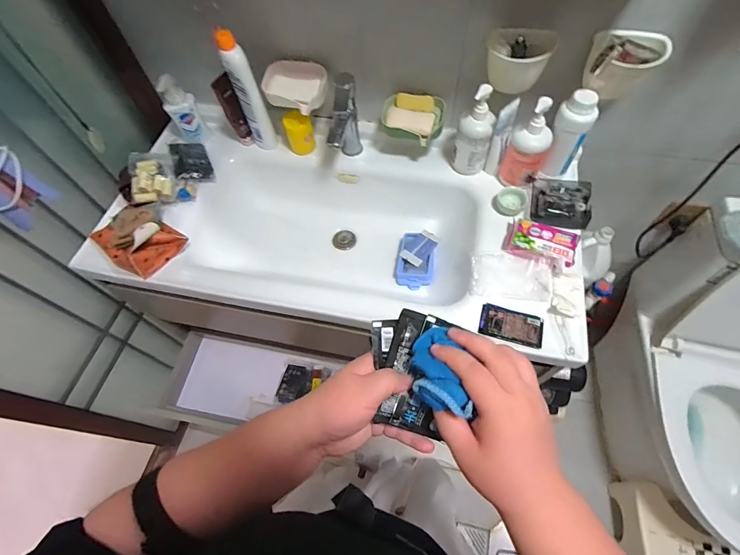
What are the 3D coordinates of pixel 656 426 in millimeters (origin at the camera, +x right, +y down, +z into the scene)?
(734, 383, 923)

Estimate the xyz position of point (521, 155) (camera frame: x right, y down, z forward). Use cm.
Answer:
(30.2, -24.2, 72.5)

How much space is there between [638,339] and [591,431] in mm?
400

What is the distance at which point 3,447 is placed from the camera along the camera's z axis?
50.55 inches

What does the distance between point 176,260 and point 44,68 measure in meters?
0.447

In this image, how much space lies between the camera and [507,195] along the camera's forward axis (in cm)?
75.1

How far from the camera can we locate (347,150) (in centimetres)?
87.3

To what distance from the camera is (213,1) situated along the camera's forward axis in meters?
0.700

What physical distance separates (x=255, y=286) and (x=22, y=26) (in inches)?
25.17

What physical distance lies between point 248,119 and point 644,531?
4.865 feet

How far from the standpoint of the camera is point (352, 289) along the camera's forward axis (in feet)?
3.126

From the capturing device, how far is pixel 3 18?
652mm

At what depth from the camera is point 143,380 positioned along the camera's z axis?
109.9 centimetres

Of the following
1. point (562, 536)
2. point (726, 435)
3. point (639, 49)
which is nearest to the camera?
point (562, 536)

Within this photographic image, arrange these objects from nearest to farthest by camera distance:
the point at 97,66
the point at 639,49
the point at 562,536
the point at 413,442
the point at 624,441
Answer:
1. the point at 562,536
2. the point at 413,442
3. the point at 639,49
4. the point at 97,66
5. the point at 624,441

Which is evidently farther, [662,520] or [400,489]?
[662,520]

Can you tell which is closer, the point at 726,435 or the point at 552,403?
the point at 726,435

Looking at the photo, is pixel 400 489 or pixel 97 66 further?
pixel 97 66

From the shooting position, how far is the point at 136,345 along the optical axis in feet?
3.442

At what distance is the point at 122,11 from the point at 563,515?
120.2 centimetres

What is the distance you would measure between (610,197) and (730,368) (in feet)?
1.758

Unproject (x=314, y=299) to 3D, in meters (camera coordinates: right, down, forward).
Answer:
(-0.144, 0.057, 0.937)

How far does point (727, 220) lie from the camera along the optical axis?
0.753 m
